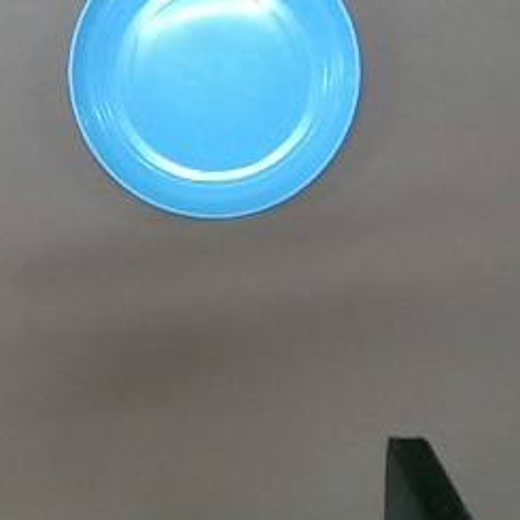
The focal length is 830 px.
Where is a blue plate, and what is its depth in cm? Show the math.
Position in the image: (213, 73)
Edges: (68, 73), (361, 73)
Span in the image = 361 − 68 = 293 px
True span ≈ 19.9 cm
Depth = focal length × true span / span in the image = 830 × 19.9 / 293 = 56.4 cm
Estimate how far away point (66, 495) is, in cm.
61.8
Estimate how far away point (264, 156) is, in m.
0.581
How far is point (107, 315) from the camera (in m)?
0.602
